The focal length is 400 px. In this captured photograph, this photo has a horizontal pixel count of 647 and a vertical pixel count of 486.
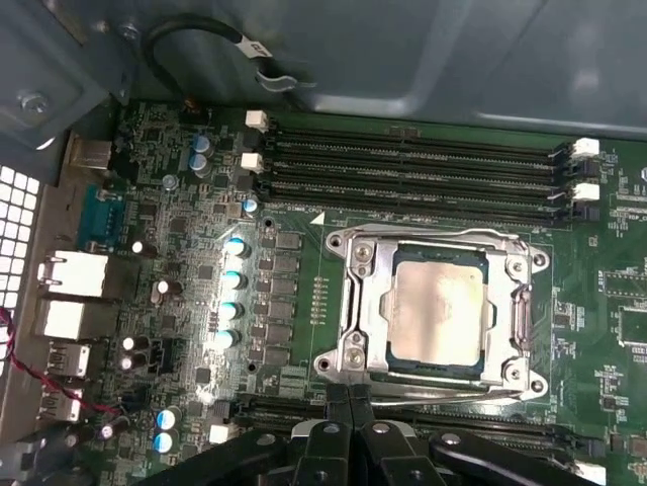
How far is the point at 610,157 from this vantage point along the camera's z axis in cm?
19.0

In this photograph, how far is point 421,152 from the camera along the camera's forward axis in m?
0.190

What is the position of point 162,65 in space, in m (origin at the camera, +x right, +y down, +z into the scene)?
(-0.066, -0.076, 0.166)

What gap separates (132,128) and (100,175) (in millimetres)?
31

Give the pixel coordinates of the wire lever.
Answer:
(524, 321)

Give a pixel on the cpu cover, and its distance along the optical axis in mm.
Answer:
(358, 309), 177 mm

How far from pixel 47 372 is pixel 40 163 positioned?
8.5 centimetres

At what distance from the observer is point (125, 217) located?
0.189 m

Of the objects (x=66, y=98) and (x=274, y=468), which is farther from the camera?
(x=66, y=98)

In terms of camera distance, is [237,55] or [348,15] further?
[237,55]

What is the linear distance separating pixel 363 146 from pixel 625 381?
0.158m

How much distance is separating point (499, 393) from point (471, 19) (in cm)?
14.7

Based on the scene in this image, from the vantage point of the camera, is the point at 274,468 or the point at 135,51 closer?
the point at 274,468

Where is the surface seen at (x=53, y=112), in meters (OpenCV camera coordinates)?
(-0.092, -0.046, 0.136)

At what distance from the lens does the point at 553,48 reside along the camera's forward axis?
138 mm

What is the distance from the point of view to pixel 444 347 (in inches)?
6.74

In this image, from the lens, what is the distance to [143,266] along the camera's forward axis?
18.6 cm

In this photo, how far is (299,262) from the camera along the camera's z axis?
0.604 feet

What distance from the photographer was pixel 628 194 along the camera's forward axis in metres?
0.187

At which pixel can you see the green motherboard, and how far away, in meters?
[302,305], 0.182 meters
